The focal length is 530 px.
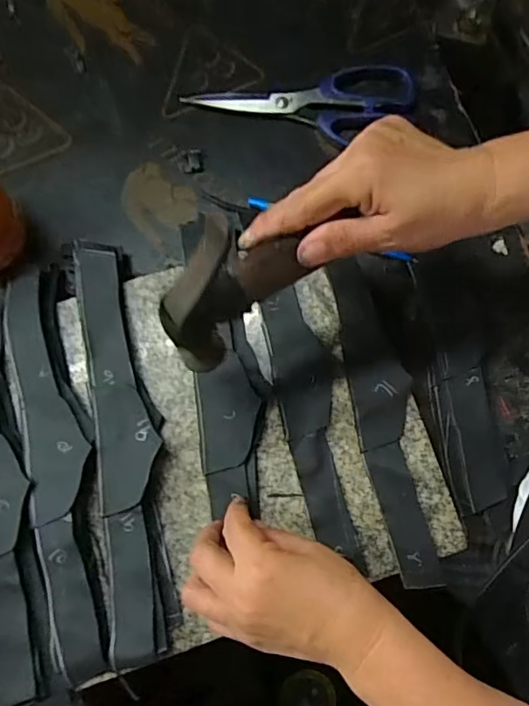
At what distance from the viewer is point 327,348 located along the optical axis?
0.41m

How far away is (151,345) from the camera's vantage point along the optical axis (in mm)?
428

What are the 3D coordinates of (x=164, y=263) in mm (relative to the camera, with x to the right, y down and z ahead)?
(-73, -61, 480)

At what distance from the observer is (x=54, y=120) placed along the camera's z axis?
529 millimetres

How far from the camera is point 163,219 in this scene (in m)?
0.48

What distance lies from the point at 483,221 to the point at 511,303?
12.1 centimetres

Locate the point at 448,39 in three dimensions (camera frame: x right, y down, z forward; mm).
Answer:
(379, -584, 1134)

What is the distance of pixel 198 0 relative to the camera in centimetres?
55.2

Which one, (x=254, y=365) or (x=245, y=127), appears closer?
(x=254, y=365)

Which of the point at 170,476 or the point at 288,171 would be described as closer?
the point at 170,476

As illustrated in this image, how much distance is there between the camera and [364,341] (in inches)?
16.08

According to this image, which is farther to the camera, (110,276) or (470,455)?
(110,276)

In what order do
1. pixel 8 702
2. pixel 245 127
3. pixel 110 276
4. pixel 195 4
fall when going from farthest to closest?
1. pixel 195 4
2. pixel 245 127
3. pixel 110 276
4. pixel 8 702

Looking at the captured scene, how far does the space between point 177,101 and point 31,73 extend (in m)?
0.13

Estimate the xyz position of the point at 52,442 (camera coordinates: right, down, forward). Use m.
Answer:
(-0.143, 0.072, 0.402)

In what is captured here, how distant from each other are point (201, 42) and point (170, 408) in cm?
32.5

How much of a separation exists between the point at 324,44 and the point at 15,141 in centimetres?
27.1

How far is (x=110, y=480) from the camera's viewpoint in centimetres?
38.5

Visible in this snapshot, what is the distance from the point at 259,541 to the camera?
30.9 cm

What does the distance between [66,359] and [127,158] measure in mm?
183

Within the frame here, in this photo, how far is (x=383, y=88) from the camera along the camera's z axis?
19.02 inches

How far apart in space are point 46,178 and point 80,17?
15.2cm

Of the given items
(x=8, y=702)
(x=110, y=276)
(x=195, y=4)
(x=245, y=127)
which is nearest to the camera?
(x=8, y=702)
